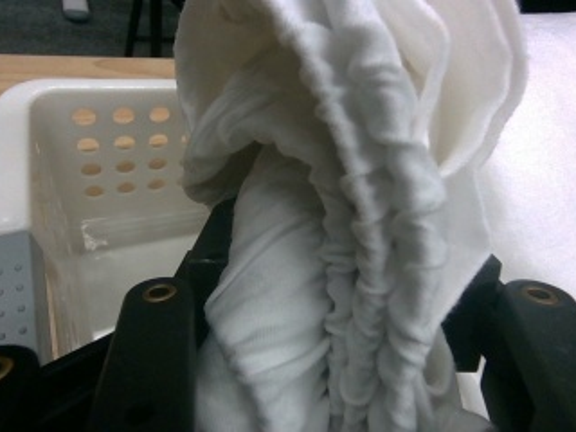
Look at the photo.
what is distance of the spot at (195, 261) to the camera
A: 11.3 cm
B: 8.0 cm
B
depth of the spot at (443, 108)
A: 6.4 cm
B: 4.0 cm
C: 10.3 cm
A
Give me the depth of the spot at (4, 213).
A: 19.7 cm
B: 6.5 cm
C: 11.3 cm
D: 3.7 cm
C
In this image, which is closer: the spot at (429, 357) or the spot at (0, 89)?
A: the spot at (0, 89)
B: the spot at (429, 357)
B
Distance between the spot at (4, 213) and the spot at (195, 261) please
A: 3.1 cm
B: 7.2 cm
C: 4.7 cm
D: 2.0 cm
B
